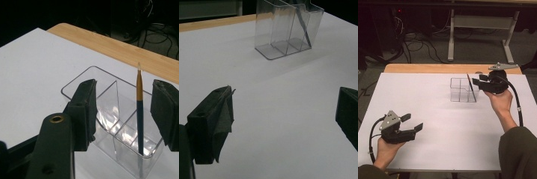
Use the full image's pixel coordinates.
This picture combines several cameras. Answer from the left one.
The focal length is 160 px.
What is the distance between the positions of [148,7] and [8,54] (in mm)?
1658

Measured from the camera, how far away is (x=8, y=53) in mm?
485

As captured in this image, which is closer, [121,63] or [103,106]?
[103,106]

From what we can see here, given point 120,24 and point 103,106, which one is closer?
point 103,106

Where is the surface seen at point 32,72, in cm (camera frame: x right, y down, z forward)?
(-13.5, -4.0, 41.0)

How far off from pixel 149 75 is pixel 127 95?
15.6cm

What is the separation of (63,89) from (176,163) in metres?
0.185

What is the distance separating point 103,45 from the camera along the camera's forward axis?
0.475m

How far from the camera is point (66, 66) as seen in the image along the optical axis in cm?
40.4

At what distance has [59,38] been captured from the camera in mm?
502

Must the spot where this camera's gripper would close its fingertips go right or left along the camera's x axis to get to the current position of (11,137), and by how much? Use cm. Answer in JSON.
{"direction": "left", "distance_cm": 15.6}

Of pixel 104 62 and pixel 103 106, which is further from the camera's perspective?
pixel 104 62

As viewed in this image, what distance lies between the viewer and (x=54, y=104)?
33.1cm

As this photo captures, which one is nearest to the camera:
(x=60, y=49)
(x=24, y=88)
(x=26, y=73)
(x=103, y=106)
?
(x=103, y=106)

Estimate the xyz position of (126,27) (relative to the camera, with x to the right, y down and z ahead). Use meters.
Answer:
(0.395, -0.663, 1.684)

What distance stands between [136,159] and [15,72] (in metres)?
0.362

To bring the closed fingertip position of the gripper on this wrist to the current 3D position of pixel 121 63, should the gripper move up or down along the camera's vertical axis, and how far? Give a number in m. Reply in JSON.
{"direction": "up", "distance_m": 0.070}

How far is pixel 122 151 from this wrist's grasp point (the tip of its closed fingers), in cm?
9.2

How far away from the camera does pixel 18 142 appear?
0.943 ft

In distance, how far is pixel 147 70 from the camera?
0.378 meters

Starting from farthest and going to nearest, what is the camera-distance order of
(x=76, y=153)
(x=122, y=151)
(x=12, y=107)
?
1. (x=12, y=107)
2. (x=76, y=153)
3. (x=122, y=151)

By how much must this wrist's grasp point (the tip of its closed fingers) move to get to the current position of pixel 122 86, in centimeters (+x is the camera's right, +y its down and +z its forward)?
(1.9, -1.3, 9.4)

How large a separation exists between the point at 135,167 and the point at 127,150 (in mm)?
37

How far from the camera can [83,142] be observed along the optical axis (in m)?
0.082

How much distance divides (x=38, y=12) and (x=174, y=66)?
82.5 centimetres

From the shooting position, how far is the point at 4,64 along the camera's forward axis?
1.485 ft

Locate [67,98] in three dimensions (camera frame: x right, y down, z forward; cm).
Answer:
(-2.5, 1.0, 19.8)
